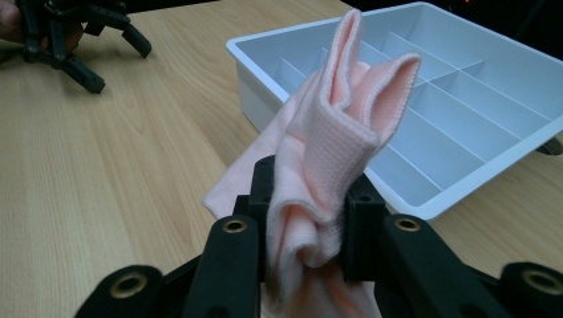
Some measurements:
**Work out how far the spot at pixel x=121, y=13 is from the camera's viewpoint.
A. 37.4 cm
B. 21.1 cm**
A

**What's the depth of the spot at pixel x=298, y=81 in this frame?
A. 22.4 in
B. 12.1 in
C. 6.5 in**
B

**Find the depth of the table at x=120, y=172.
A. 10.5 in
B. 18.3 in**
A

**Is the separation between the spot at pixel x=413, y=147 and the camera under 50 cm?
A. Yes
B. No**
A

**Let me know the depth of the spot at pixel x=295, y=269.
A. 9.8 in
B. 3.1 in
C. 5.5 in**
B

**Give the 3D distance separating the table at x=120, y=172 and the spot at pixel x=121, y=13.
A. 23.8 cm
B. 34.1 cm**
A

